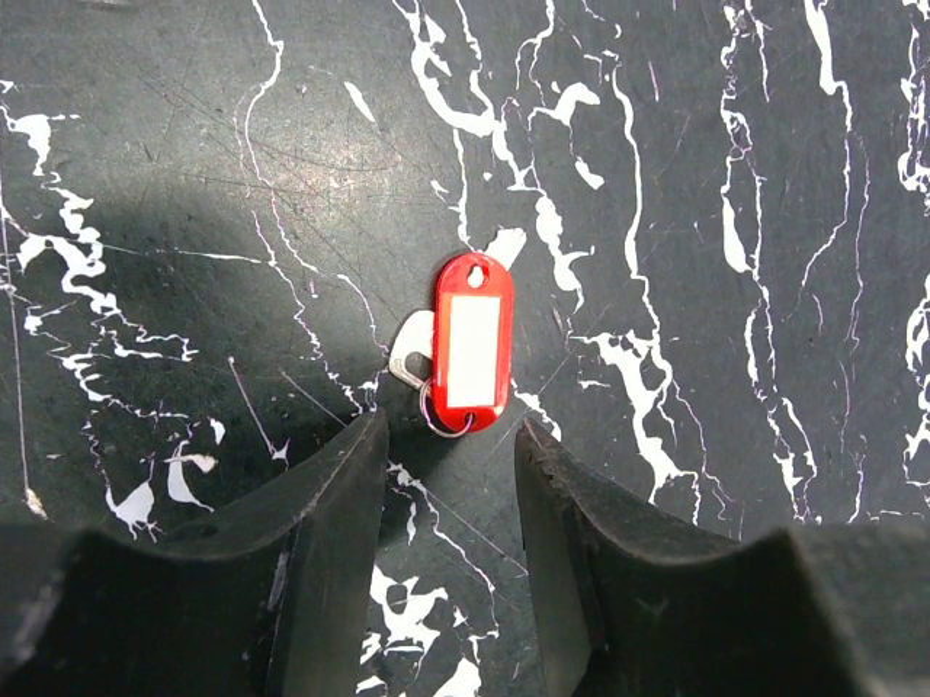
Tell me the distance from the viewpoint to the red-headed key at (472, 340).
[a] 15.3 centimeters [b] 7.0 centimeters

a

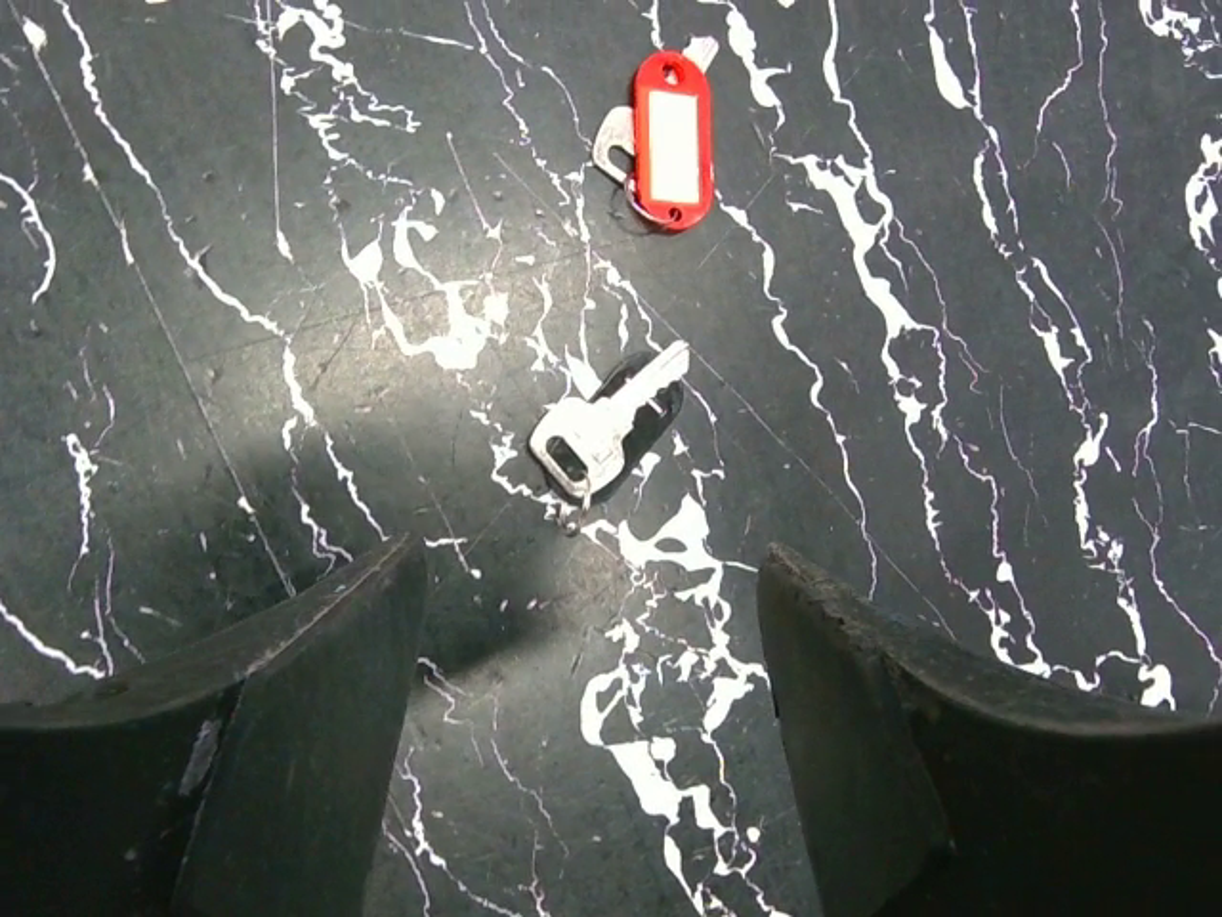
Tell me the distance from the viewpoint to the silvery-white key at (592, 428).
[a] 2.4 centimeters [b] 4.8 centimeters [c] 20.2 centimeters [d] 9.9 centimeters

c

